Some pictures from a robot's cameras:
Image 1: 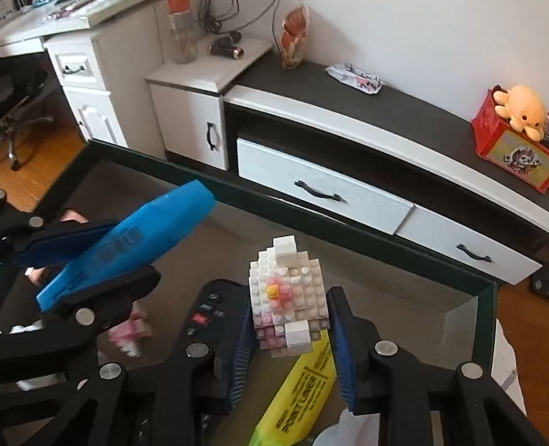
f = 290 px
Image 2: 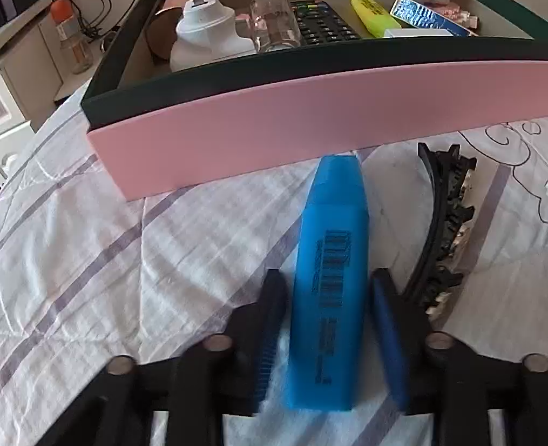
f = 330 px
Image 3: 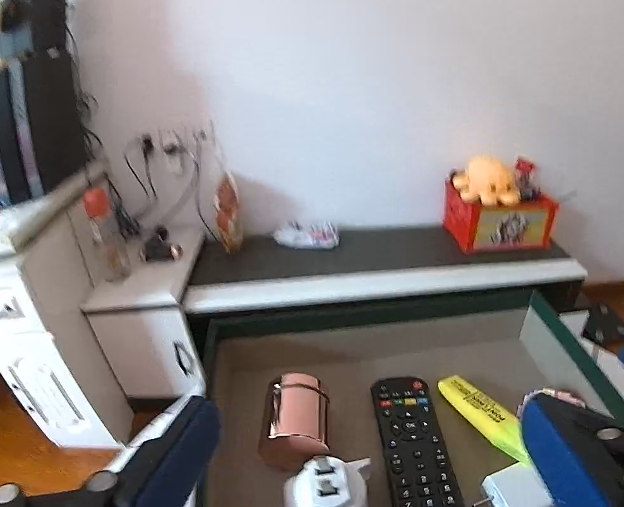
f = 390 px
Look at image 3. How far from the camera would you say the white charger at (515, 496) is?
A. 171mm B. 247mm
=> A.
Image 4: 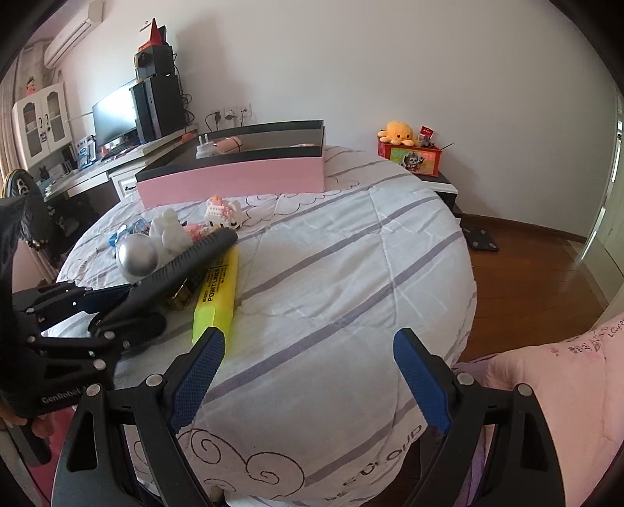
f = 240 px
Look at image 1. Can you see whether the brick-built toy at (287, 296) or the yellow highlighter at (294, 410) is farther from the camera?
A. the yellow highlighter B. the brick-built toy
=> A.
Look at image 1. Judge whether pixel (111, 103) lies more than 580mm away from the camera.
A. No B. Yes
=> B.
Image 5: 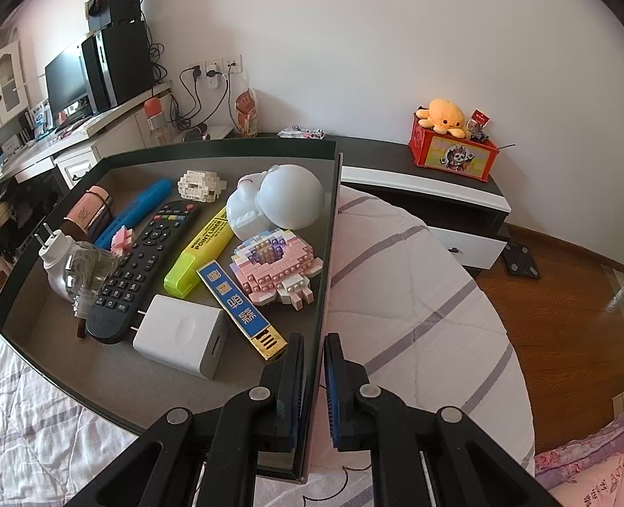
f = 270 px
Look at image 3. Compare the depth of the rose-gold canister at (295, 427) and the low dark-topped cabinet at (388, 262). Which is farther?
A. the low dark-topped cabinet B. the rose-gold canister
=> A.
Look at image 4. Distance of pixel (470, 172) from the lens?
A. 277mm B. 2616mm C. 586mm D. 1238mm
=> D.
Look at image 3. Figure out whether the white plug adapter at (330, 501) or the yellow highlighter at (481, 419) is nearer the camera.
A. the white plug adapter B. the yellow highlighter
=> A.
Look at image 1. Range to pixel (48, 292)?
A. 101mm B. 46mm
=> A.
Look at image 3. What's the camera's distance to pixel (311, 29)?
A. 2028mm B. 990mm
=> B.
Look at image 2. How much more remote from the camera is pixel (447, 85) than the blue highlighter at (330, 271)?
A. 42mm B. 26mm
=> B.
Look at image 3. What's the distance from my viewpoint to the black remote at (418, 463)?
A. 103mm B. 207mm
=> B.
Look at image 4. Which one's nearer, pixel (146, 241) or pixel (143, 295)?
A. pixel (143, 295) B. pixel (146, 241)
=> A.
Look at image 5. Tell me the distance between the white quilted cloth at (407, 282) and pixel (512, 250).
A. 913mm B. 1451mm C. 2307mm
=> B.
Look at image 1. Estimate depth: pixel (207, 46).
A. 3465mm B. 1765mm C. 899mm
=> C.
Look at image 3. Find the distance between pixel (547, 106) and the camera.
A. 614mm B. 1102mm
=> B.
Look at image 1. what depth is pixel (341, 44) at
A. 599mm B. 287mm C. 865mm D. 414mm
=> C.
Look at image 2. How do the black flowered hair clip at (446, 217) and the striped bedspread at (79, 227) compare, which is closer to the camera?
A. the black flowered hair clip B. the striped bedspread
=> A.
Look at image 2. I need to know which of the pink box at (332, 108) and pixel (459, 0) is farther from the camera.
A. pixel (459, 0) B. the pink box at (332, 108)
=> A.
